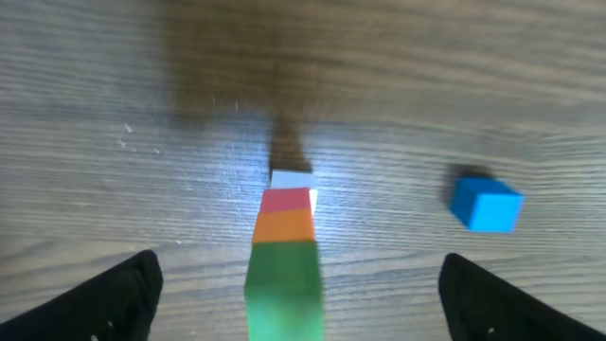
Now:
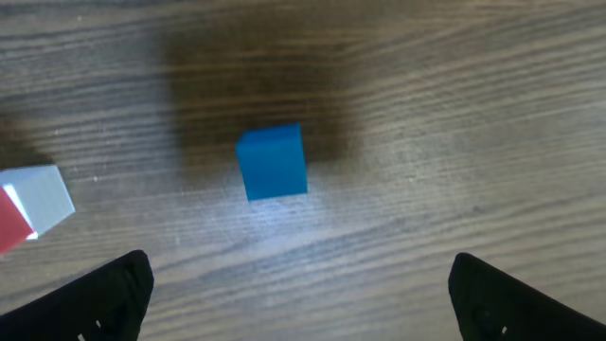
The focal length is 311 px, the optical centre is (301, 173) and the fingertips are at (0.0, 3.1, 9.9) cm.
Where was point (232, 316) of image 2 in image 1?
[382, 307]
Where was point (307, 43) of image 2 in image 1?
[527, 128]
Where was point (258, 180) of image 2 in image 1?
[486, 217]
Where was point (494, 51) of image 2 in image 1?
out of view
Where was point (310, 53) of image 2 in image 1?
[526, 135]
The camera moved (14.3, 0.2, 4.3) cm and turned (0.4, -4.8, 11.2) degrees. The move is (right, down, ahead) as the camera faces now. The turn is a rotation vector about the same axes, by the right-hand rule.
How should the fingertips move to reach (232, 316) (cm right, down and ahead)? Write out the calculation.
Match in image 1: (382, 307)
Lens distortion: small
Without the rotation = (382, 307) rotated by (-0.4, 4.8, -11.2) degrees = (436, 292)
Disparity in x = 436 - 232 = 204 px
Pixels from centre = 436 - 301 = 135 px
Depth = (focal length · move right - pixels from centre · move ahead) / disparity = (311 · 14.3 - 135 · 4.3) / 204 = (4447.3 - 580.5) / 204 = 3866.8 / 204 = 19.0 cm
Right of the camera = (x - centre x) · depth / focal length = (232 - 301) · 19.0 / 311 = -4.2 cm
Down from the camera = (y - centre y) · depth / focal length = (316 - 173) · 19.0 / 311 = 8.7 cm
From the fingertips = (right, down, depth) - fingertips = (-4.2, 8.7, 19.0) - (0.0, 3.1, 9.9) = (-4.2, 5.6, 9.1) cm
Between the fingers? no
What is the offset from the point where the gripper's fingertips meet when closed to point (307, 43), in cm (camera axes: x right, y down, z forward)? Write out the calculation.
Match in image 1: (527, 128)
Lens distortion: small
Without the rotation = (527, 128) rotated by (-0.4, 4.8, -11.2) degrees = (555, 79)
Disparity in x = 555 - 307 = 248 px
Pixels from centre = 555 - 301 = 254 px
Depth = (focal length · move right - pixels from centre · move ahead) / disparity = (311 · 14.3 - 254 · 4.3) / 248 = (4447.3 - 1092.2) / 248 = 3355.1 / 248 = 13.5 cm
Right of the camera = (x - centre x) · depth / focal length = (307 - 301) · 13.5 / 311 = 0.3 cm
Down from the camera = (y - centre y) · depth / focal length = (43 - 173) · 13.5 / 311 = -5.6 cm
From the fingertips = (right, down, depth) - fingertips = (0.3, -5.6, 13.5) - (0.0, 3.1, 9.9) = (0.3, -8.7, 3.6) cm
Between the fingers? no
